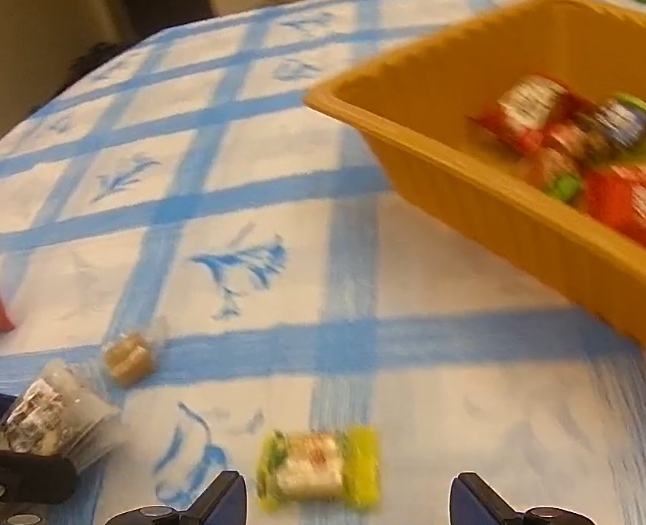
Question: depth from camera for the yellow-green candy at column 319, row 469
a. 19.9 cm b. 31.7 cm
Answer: a. 19.9 cm

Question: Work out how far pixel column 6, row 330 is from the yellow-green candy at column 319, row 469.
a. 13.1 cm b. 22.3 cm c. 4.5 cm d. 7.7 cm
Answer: b. 22.3 cm

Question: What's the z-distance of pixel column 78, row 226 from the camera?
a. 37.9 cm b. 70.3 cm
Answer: a. 37.9 cm

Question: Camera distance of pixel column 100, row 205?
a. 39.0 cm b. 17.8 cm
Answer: a. 39.0 cm

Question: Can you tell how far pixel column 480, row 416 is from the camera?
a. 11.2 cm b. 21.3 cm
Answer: b. 21.3 cm

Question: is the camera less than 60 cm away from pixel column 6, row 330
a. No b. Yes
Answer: b. Yes

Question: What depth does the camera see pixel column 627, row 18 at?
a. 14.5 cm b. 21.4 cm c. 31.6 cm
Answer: c. 31.6 cm

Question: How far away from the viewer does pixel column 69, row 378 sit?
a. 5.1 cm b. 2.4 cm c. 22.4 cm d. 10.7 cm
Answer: c. 22.4 cm

